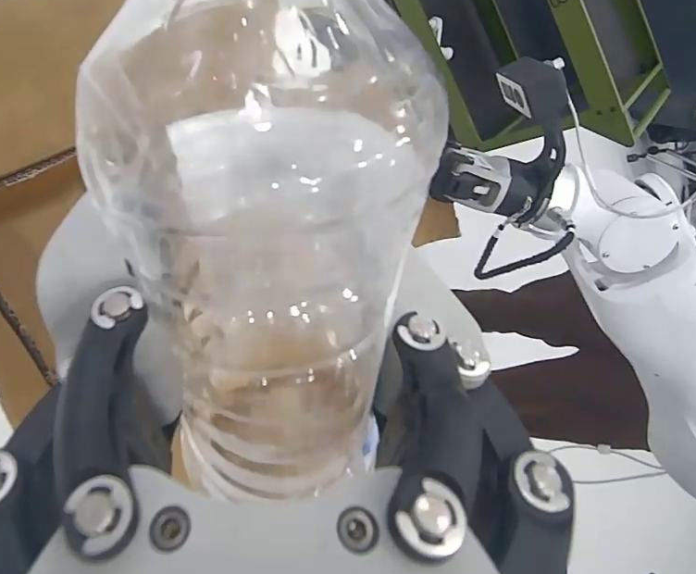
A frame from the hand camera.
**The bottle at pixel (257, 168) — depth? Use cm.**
6.2 centimeters

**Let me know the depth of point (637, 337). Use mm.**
527 millimeters

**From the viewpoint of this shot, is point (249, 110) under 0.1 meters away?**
Yep

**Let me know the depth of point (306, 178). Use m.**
0.064 meters

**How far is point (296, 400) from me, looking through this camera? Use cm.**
9.3 centimeters

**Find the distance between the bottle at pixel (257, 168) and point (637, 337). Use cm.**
56.7 centimeters

